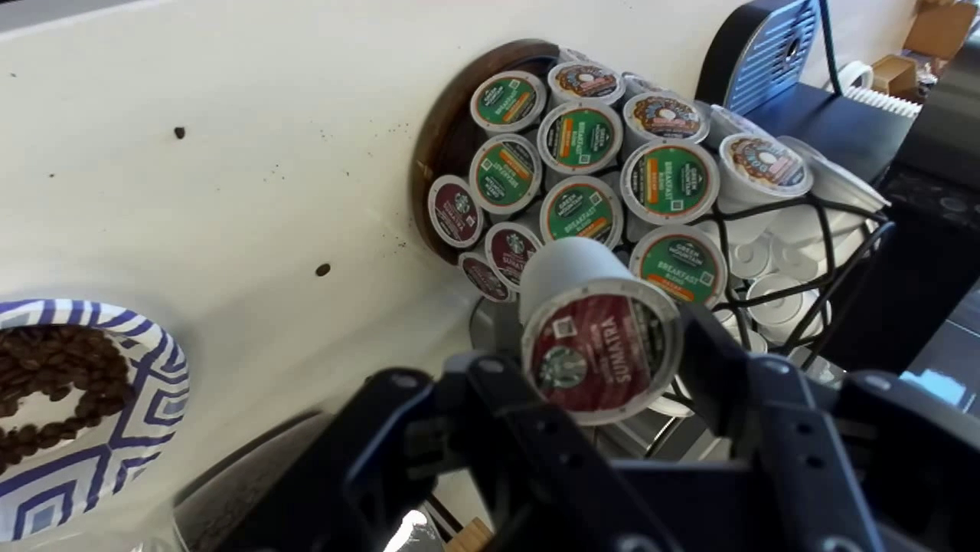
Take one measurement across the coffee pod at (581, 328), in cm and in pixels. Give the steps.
True size ~ 5.4 cm
Edge pixels: (522, 281), (662, 391)
Size in pixels = sqrt((662 - 522)**2 + (391 - 281)**2) = 178 px
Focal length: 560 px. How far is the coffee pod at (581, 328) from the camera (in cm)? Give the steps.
Distance = focal length * true size / size in pixels = 560 * 5.4 / 178 = 17.0 cm
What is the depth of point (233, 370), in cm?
39.0
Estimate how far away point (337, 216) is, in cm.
38.2
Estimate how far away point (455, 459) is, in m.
0.120
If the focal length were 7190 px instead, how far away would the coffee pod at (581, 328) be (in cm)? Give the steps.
Distance = focal length * true size / size in pixels = 7190 * 5.4 / 178 = 218.1 cm
